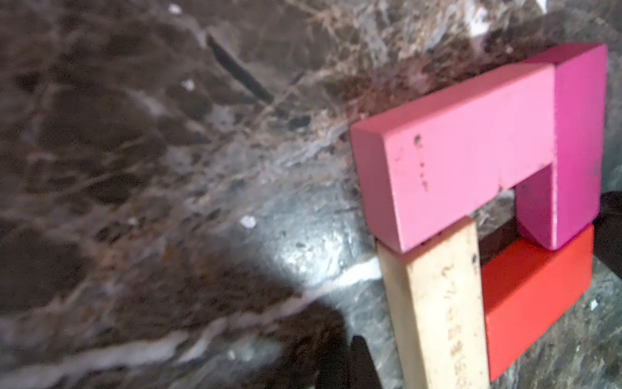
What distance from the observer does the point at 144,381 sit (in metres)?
0.08

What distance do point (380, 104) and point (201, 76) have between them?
0.04m

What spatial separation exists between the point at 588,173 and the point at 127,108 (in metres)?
0.14

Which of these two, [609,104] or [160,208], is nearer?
[160,208]

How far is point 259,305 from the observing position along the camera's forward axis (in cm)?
8.6

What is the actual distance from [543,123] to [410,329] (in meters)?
0.07

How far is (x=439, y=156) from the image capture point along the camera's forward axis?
3.00 inches

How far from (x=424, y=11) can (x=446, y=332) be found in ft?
0.27

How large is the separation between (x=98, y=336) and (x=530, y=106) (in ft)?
0.37

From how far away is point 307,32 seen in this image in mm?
71

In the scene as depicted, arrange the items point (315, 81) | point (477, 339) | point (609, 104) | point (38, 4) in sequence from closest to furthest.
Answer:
point (38, 4)
point (315, 81)
point (477, 339)
point (609, 104)

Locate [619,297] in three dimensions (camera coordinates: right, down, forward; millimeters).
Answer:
(181, 56, 186)

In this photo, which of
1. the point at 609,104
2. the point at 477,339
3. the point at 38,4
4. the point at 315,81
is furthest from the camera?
the point at 609,104

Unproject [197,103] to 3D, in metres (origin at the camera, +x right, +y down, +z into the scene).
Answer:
(-0.022, -0.017, 0.067)

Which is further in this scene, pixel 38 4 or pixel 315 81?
pixel 315 81

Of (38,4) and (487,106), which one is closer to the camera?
(38,4)

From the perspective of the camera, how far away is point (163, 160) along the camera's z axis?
0.07m

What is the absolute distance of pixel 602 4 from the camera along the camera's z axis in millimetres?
111

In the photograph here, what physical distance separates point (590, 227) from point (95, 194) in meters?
0.15

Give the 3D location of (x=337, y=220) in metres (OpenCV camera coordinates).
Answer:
(0.007, 0.006, 0.088)

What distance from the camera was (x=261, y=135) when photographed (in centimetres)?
7.4

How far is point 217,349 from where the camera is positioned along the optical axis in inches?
3.32

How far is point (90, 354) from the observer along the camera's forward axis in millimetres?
73
